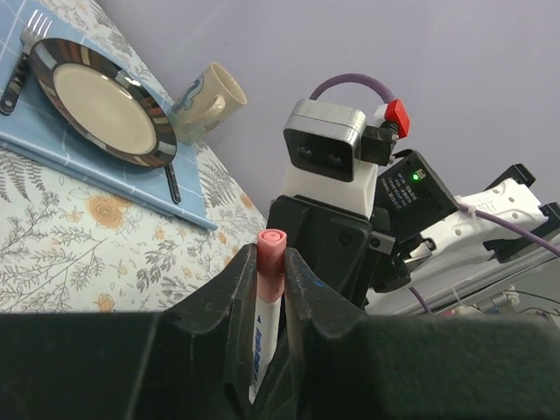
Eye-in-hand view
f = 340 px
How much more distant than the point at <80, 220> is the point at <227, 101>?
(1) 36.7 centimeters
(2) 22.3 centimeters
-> (2)
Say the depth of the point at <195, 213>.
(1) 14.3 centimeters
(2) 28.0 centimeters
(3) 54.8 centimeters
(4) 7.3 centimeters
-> (3)
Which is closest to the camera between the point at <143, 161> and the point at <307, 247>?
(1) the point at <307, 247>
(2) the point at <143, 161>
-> (1)
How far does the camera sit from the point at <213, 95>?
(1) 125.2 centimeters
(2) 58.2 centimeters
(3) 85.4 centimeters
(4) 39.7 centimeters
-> (2)
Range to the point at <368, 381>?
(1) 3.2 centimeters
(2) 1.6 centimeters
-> (1)
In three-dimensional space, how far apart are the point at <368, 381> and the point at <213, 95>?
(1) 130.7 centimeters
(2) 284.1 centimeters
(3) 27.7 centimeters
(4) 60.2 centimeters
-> (4)
